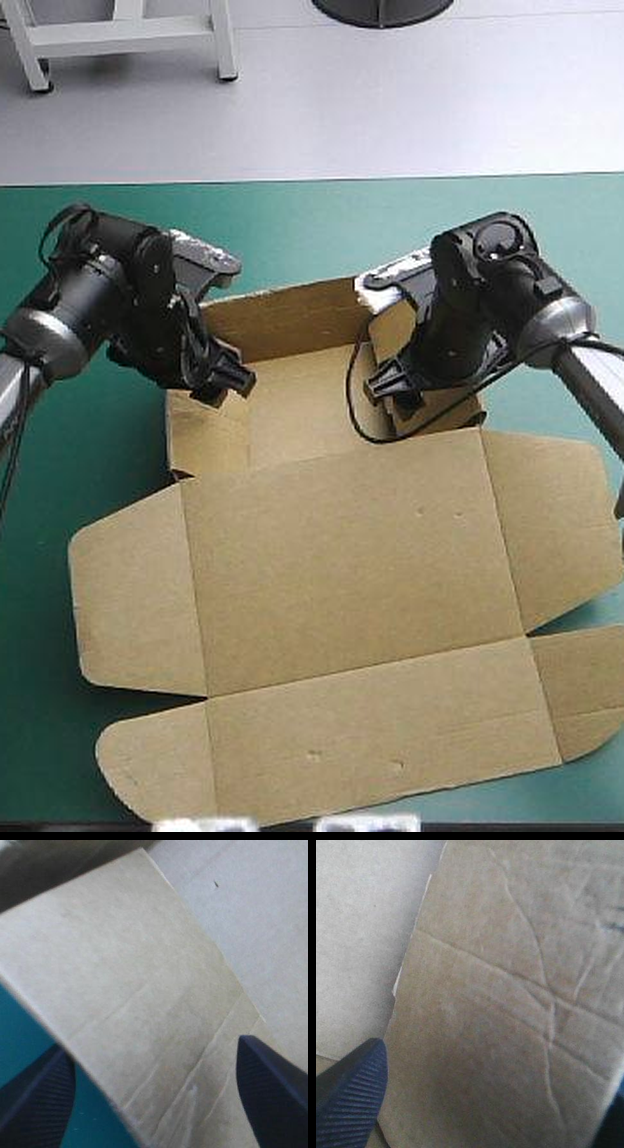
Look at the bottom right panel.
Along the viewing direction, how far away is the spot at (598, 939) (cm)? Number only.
8.3

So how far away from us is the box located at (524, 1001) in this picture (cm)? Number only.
9.8

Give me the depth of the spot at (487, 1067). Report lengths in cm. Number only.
10.8

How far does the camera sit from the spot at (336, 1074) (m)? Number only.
0.091

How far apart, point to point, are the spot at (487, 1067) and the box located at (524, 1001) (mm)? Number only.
27

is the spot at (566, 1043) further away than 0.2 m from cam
No

